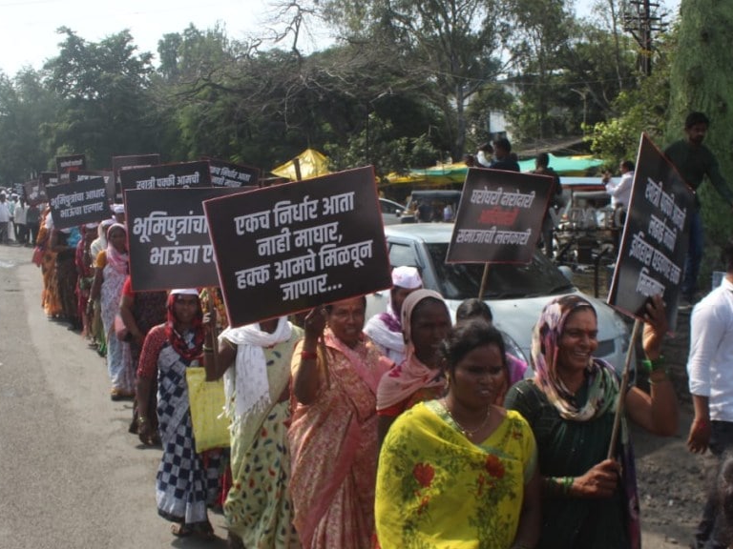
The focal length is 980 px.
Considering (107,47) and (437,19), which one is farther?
(107,47)

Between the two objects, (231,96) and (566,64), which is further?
(566,64)

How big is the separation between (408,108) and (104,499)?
29.6 m

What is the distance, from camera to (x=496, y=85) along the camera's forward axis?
44.0 metres

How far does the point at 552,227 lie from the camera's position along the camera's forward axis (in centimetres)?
1385

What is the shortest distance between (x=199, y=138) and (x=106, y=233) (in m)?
25.1

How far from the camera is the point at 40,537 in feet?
18.5

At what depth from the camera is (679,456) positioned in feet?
23.8

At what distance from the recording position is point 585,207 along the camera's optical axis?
2053cm

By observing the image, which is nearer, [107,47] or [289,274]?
[289,274]

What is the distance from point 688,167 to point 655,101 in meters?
13.4

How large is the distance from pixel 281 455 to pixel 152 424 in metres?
1.53

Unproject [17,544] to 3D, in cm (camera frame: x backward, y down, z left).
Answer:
(-552, 154, 198)

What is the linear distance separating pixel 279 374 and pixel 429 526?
2.16 metres

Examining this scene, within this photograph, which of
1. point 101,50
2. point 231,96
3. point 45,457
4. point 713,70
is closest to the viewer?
point 45,457

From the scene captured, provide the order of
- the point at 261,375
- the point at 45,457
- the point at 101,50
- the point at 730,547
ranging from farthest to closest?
the point at 101,50 → the point at 45,457 → the point at 261,375 → the point at 730,547

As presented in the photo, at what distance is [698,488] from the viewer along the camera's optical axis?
6679 mm

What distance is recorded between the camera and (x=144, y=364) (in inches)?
235

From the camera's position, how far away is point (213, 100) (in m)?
32.2

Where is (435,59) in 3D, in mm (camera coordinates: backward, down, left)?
(-40606, -8862, -2844)

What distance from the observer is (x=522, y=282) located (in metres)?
8.62

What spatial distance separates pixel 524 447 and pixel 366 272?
132 centimetres

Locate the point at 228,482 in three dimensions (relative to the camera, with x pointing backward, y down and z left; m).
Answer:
(-5.57, 1.19, 0.79)
